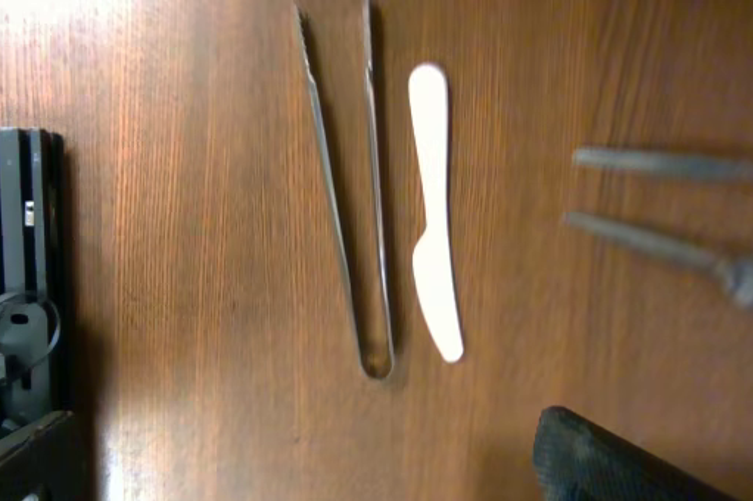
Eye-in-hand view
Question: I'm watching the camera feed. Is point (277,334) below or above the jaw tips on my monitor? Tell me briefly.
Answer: Point (277,334) appears above the jaw tips in the photo.

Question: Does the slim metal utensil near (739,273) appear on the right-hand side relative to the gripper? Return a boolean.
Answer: True

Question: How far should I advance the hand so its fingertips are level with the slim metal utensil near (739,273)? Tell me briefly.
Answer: 18.3 cm more.

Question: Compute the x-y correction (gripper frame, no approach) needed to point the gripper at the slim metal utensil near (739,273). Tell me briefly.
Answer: Shift 25.6 cm to the right and 5.6 cm down.

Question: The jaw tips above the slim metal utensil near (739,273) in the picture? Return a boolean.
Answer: False.

